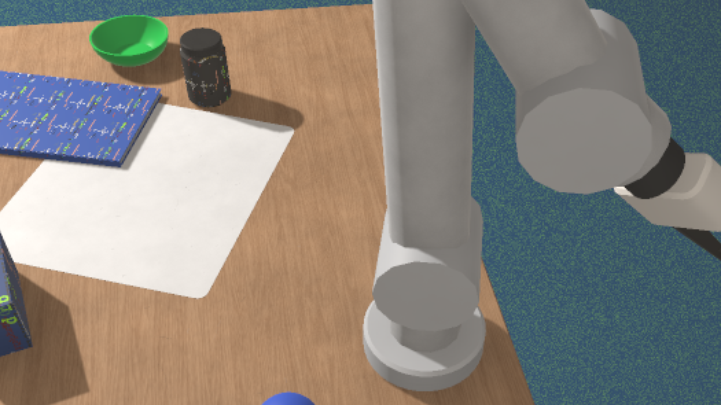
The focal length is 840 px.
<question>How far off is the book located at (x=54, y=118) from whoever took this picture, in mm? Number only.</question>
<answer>1205</answer>
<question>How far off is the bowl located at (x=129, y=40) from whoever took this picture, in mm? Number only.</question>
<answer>1354</answer>
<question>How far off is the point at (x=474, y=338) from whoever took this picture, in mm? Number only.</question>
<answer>891</answer>
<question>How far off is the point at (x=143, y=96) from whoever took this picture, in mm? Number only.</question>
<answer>1242</answer>
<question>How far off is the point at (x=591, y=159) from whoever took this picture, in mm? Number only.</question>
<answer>621</answer>
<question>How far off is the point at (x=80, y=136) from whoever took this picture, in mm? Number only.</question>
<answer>1177</answer>
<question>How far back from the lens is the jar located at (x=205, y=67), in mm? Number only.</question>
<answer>1190</answer>
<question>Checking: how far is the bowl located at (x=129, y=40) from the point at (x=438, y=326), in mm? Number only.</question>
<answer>782</answer>
